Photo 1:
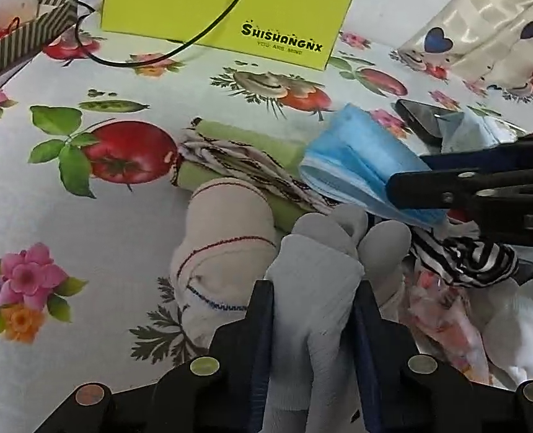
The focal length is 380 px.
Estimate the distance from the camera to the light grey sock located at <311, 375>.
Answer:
10.9 centimetres.
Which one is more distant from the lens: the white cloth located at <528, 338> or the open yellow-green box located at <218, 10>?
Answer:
It would be the open yellow-green box.
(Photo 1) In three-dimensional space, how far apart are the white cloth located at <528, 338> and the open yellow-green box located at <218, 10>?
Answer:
roughly 40.0 centimetres
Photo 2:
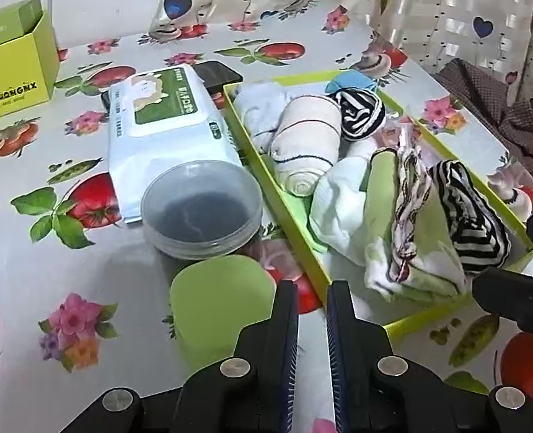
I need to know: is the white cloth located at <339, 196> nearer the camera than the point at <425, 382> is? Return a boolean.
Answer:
false
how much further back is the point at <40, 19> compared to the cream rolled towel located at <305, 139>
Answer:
The point at <40, 19> sits 14.6 centimetres further back.
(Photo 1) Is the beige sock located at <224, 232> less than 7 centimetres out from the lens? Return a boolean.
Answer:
false
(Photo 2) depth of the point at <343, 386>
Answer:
Its depth is about 7.7 centimetres.
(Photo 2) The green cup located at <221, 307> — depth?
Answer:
Close to 16.4 centimetres.
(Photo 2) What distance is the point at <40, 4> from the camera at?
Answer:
Somewhere near 43.7 centimetres.
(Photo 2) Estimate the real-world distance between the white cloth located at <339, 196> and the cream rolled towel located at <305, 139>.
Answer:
5.3 centimetres or so.
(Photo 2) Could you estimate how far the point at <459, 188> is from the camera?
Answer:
Estimated at 24.8 centimetres.
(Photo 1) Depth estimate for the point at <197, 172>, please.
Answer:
Its depth is about 21.3 centimetres.
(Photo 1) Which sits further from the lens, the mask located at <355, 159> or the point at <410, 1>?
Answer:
The farther one is the point at <410, 1>.
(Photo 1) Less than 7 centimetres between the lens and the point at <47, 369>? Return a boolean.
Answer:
false
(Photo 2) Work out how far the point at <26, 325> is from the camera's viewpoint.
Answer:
Roughly 21.3 centimetres from the viewpoint.
